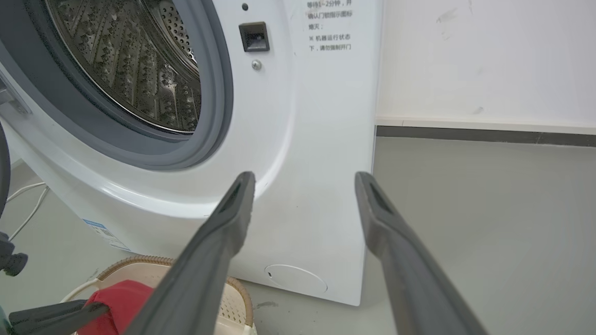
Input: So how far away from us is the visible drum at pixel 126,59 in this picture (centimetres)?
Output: It's about 57.4 centimetres away.
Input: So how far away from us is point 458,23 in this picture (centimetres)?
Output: It's about 63.2 centimetres away.
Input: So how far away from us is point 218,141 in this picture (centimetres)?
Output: It's about 30.2 centimetres away.
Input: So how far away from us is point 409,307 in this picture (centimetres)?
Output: It's about 6.1 centimetres away.
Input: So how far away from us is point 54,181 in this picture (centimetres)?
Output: It's about 46.6 centimetres away.
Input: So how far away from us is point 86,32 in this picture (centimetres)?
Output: It's about 49.4 centimetres away.
